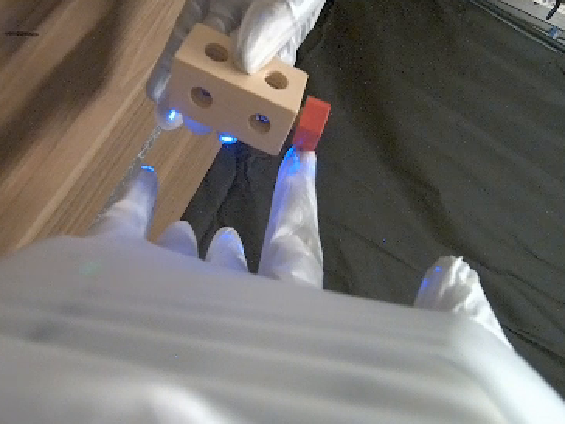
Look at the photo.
Input: Find the distance between the spot at 336,90 and the camera. Give it in millimeters. Roughly is fine.
Output: Around 789 mm
Input: Which one is closer to the lens, the spot at 370,250 or the spot at 433,24, in this image?
Output: The spot at 370,250
Input: I need to know: is the spot at 168,22 nearer the camera than the spot at 525,125 is?
Output: Yes
Input: How far away does the spot at 404,44 sit from the point where this was shot, in millimeters? Roughly is fine.
Output: Around 875 mm
Input: Does the gap between the lens and the spot at 396,109 exceed 2000 mm?
Output: No
